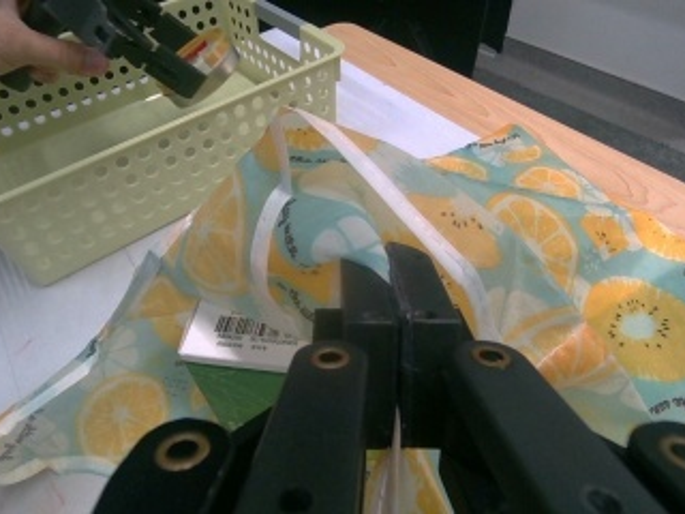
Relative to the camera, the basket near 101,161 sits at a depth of 29.3 centimetres.
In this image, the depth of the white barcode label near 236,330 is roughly 17.9 centimetres.
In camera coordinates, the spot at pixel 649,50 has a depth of 136.3 centimetres.
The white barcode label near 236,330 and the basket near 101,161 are 18.3 centimetres apart.
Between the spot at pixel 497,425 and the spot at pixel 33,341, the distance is 32.8 centimetres.
